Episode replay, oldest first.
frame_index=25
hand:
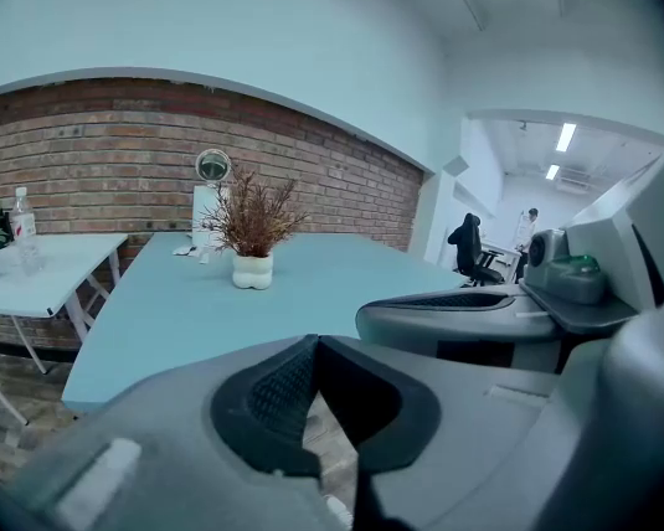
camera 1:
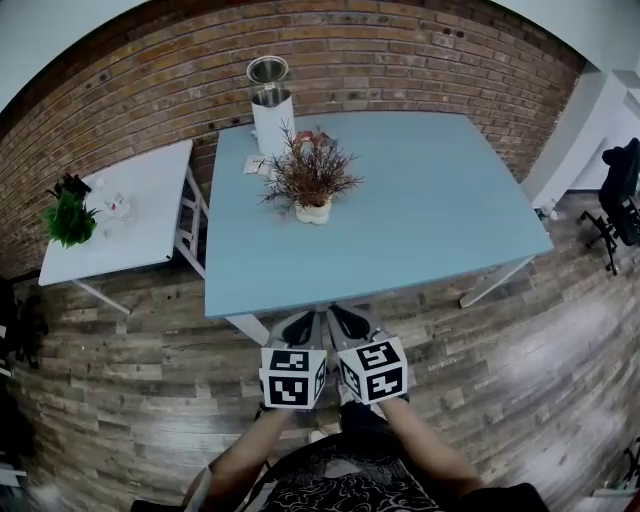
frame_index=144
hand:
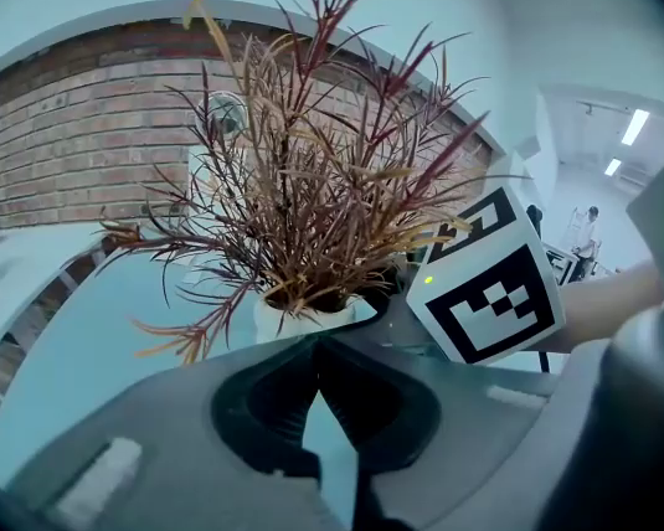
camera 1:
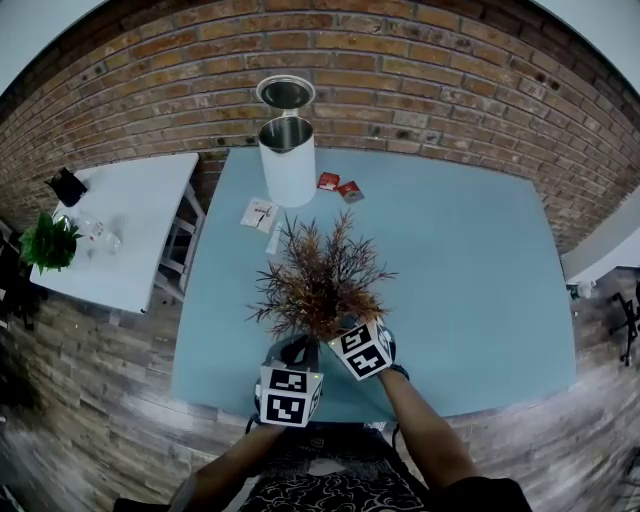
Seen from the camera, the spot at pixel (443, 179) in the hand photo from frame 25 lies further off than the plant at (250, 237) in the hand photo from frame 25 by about 127.1 cm.
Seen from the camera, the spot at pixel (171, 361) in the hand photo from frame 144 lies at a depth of 13.8 cm.
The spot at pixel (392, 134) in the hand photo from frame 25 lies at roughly 107.2 cm from the camera.
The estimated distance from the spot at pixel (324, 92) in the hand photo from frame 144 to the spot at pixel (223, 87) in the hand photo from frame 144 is 34.5 cm.
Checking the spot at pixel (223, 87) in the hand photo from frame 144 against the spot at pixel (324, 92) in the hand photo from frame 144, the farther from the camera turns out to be the spot at pixel (324, 92) in the hand photo from frame 144.
